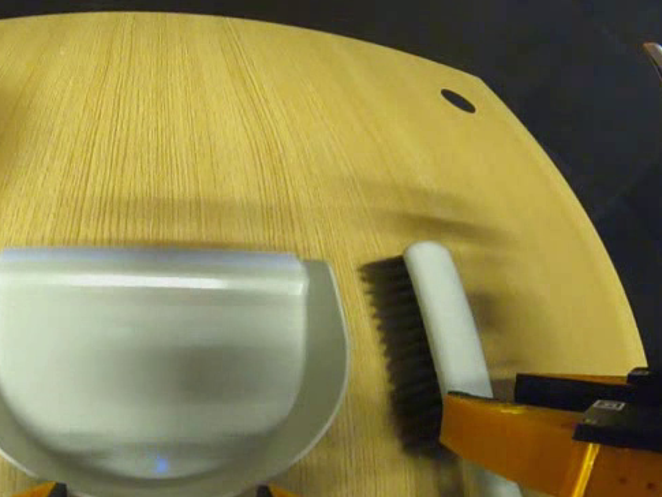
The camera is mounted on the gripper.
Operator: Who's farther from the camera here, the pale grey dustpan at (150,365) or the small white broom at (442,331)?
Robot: small white broom
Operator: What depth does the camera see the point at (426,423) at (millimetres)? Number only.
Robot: 210
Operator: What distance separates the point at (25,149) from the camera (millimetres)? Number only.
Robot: 212
